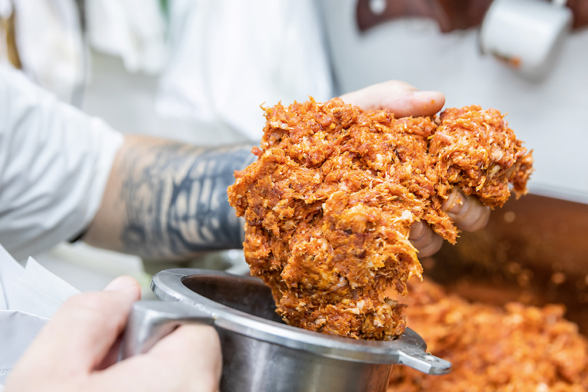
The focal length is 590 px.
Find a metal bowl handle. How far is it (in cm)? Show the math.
Pixel: (156, 324)
Opposite edges: (121, 341), (196, 308)
Size in pixels = √((196 - 121)² + (341 - 308)²) = 82 px
Actual size ≈ 4.5 cm
Distance from the camera = focal length × actual size / size in pixels = 590 × 4.5 / 82 = 32.4 cm
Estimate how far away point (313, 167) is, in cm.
40.3
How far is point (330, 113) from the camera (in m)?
0.413
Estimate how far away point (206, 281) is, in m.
0.413
